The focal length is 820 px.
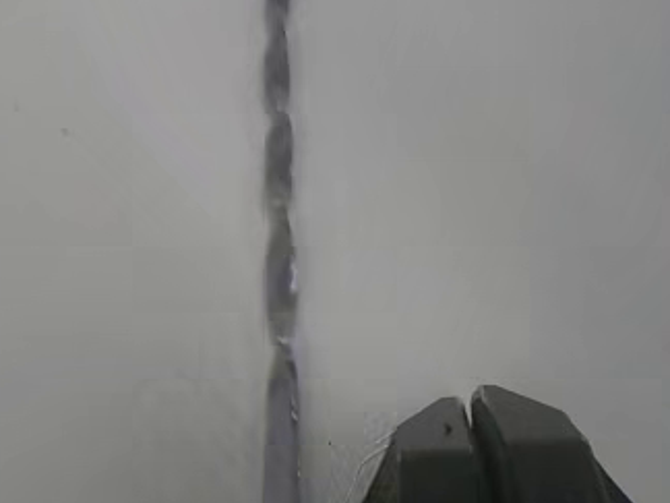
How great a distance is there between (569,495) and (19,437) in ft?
0.25

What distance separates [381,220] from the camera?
128 mm

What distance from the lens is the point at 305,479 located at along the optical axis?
0.10m

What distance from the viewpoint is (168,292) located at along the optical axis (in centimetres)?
12.3

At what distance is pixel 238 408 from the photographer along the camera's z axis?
11.1 centimetres

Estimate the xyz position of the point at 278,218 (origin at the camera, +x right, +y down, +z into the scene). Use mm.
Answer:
(-9, -5, 129)

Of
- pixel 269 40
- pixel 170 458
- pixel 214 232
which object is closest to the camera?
pixel 170 458

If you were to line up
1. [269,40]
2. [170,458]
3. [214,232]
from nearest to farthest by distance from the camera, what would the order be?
1. [170,458]
2. [214,232]
3. [269,40]

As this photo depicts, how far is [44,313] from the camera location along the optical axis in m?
0.12

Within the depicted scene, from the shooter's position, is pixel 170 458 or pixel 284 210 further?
pixel 284 210

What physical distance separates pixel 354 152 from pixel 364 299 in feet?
0.09

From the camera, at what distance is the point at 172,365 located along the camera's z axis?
0.12m

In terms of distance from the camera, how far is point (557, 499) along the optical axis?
0.07 meters

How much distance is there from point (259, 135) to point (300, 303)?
3.3 centimetres

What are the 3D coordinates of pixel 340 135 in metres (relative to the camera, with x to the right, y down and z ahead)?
(0.001, -0.019, 0.138)

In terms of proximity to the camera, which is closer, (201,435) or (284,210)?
(201,435)

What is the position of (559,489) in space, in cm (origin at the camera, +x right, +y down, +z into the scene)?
(1.9, 2.0, 6.7)

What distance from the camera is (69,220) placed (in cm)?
13.2

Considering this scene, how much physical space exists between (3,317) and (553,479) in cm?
8.8

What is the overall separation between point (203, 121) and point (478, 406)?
7.4 centimetres

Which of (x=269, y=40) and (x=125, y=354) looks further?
(x=269, y=40)

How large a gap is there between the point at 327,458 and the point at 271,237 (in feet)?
0.12

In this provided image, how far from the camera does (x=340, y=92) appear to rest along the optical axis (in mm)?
144
